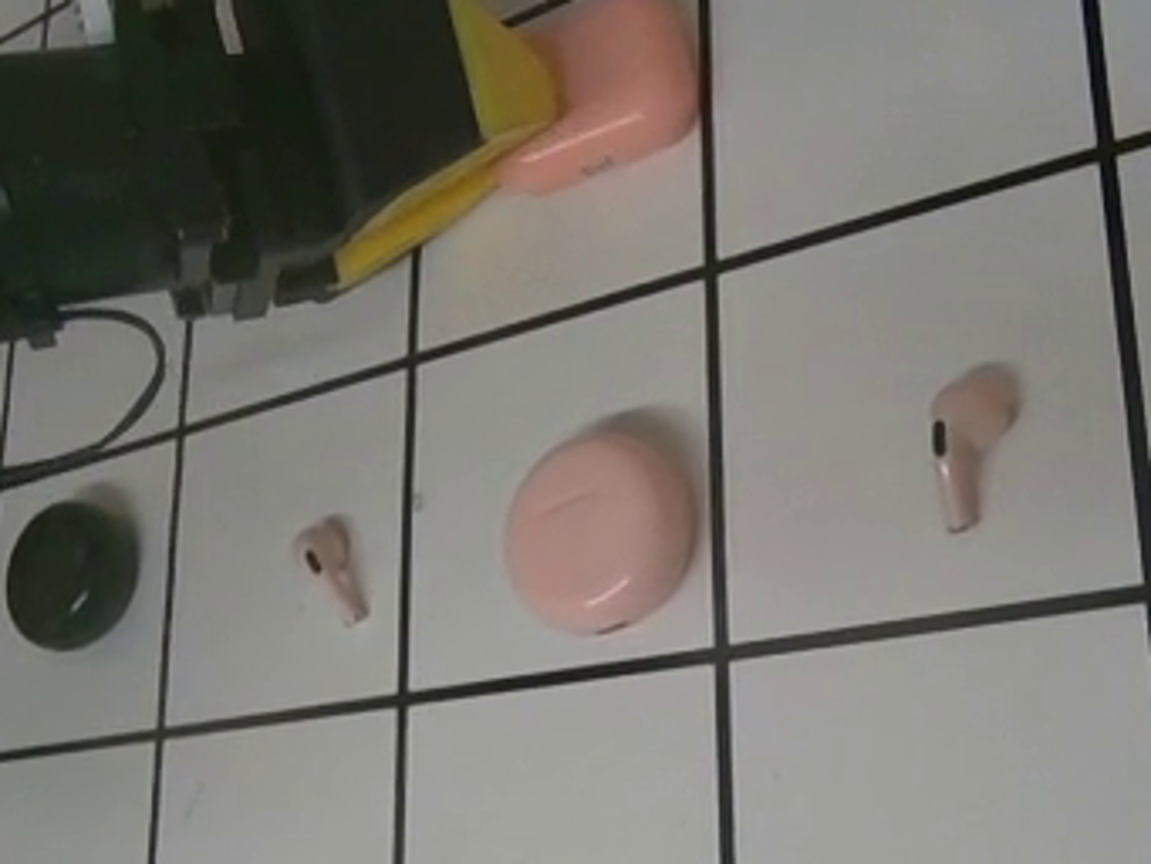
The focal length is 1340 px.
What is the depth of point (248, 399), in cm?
42.2
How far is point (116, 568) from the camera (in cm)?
42.8
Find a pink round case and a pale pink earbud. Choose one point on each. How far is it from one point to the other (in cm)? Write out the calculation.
Pink round case: pixel (602, 524), depth ≈ 31.7 cm
Pale pink earbud: pixel (967, 443), depth ≈ 28.9 cm
Gap in the image plane ≈ 8.2 cm
Depth gap = 31.7 − 28.9 = 2.8 cm
Distance = √(gap in the image plane² + depth gap²) = √(8.2² + 2.8²) = 8.7 cm
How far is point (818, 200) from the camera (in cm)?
32.7
